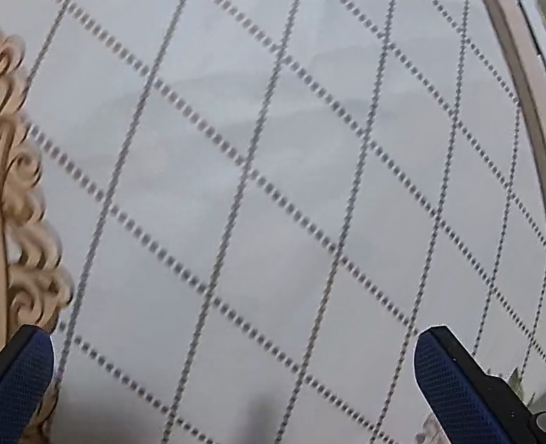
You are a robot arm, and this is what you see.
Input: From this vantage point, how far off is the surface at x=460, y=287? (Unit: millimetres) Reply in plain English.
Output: The distance between the lens and the surface at x=460, y=287 is 240 mm.
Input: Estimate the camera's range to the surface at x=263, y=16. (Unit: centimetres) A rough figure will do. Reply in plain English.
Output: From the viewpoint of this photo, the surface at x=263, y=16 is 21 cm away.
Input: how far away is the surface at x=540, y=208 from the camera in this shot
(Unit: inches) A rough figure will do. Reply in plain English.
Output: In camera coordinates, the surface at x=540, y=208 has a depth of 10 in.
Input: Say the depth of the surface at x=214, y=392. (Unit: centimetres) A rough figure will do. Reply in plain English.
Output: In this image, the depth of the surface at x=214, y=392 is roughly 20 cm.
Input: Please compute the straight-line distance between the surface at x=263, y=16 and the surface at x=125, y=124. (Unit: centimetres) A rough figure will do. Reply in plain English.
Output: The surface at x=125, y=124 lies at a distance from the surface at x=263, y=16 of about 9 cm.
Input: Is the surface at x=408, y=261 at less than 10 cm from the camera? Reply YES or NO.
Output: NO.
